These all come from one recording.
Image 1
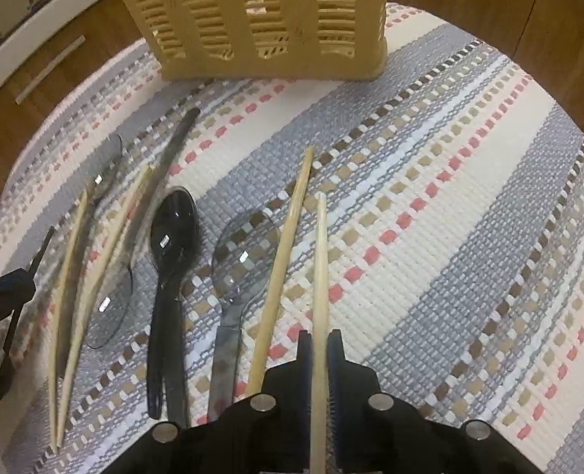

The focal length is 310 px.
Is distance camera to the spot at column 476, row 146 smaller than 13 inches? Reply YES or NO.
YES
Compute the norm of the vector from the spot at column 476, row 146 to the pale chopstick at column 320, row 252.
about 4.8 inches
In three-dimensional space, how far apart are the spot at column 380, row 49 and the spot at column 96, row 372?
about 10.8 inches
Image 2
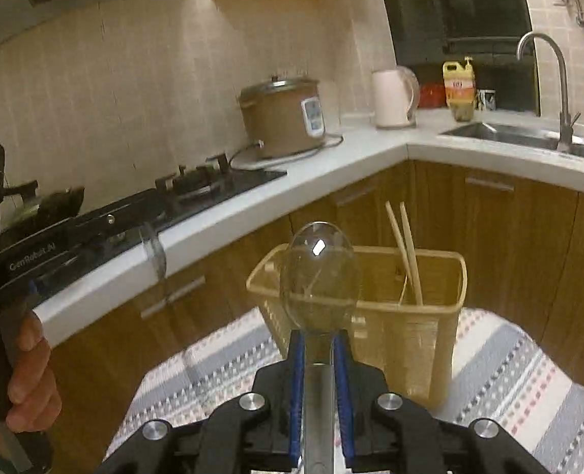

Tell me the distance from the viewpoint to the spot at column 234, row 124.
about 45.7 inches
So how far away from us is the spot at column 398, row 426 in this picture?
about 2.6 inches
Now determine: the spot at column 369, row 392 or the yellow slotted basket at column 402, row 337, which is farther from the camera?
the yellow slotted basket at column 402, row 337
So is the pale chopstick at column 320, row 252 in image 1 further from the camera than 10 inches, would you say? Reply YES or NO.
NO
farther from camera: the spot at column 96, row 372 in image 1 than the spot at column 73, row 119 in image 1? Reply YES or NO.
NO
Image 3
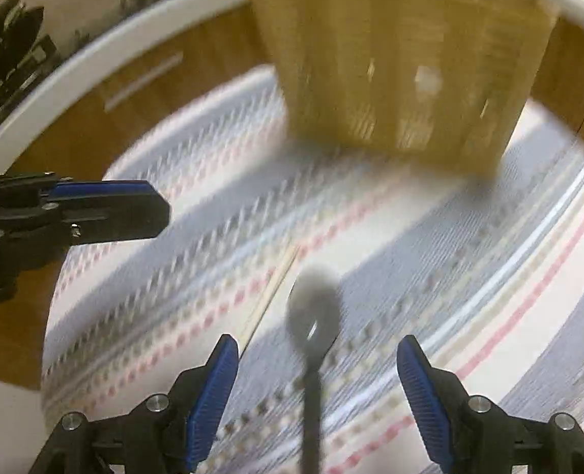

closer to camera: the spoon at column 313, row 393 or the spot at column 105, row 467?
the spot at column 105, row 467
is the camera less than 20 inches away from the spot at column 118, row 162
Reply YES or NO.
YES
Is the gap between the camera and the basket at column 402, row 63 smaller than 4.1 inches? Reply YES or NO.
NO
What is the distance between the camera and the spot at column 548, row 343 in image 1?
about 4.6 inches
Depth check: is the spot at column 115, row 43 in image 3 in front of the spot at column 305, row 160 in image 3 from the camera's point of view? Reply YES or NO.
NO
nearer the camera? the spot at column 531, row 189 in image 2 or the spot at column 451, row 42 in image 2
the spot at column 531, row 189 in image 2
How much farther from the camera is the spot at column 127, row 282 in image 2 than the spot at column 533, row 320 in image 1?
14.1 inches
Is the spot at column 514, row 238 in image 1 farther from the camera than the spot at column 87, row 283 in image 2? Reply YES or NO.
NO
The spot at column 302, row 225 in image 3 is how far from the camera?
about 8.9 inches
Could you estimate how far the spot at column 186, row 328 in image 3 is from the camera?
about 8.1 inches
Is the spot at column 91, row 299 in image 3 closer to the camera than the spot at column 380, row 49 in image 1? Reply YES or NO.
NO
